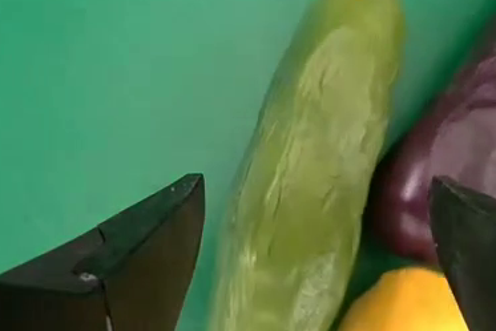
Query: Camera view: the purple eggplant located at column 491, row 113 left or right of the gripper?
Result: For alignment with the purple eggplant located at column 491, row 113, the direction of travel is right.
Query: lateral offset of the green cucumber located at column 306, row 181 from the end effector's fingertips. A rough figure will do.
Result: The left/right displacement of the green cucumber located at column 306, row 181 relative to the tool tip is 3 mm left.
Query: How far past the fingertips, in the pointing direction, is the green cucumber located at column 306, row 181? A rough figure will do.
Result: The fingertips would draw level with the green cucumber located at column 306, row 181 after a forward move of 14 mm.
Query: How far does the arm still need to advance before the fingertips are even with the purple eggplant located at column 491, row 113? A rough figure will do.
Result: Looking down the gripper's axis, the fingertips are behind the purple eggplant located at column 491, row 113 by 33 mm.
